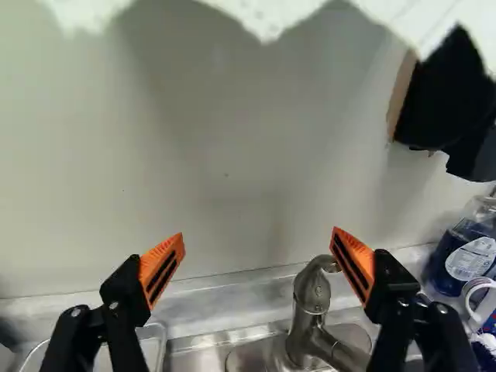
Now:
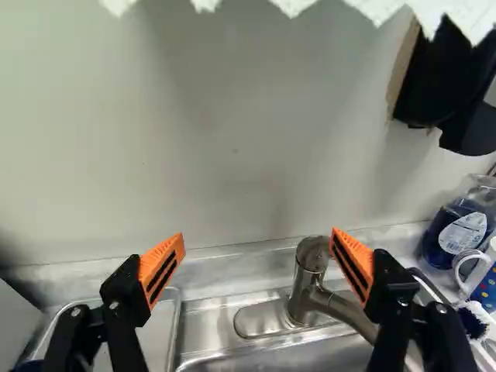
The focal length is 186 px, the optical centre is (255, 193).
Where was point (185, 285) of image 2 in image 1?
[172, 321]
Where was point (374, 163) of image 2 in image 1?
[375, 186]
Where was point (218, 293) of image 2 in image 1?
[209, 329]
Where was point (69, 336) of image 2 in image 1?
on the gripper
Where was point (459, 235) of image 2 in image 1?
[467, 261]
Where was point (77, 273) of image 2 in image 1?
[52, 308]
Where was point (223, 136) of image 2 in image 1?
[213, 161]
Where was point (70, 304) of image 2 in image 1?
[46, 342]
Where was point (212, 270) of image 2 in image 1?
[203, 303]
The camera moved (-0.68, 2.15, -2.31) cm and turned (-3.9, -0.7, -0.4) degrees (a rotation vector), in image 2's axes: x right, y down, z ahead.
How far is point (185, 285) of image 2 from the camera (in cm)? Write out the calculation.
In image 1: (172, 321)
Lens distortion: small
Without the rotation = (172, 321) rotated by (3.9, 0.7, 0.4) degrees = (177, 302)
Parallax in y = 302 - 285 = 17 px
Pixels from centre = 302 - 193 = 109 px
Depth = (focal length * move down - pixels from centre * move ahead) / parallax = (186 * 2.15 - 109 * (-2.31)) / 17 = (399.9 - (-251.79)) / 17 = 651.69 / 17 = 38.3 cm
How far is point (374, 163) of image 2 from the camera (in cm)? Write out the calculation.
In image 1: (375, 186)
Lens distortion: small
Without the rotation = (375, 186) rotated by (3.9, 0.7, 0.4) degrees = (379, 174)
Parallax in y = 174 - 163 = 11 px
Pixels from centre = 174 - 193 = -19 px
Depth = (focal length * move down - pixels from centre * move ahead) / parallax = (186 * 2.15 - (-19) * (-2.31)) / 11 = (399.9 - 43.89) / 11 = 356.01 / 11 = 32.4 cm
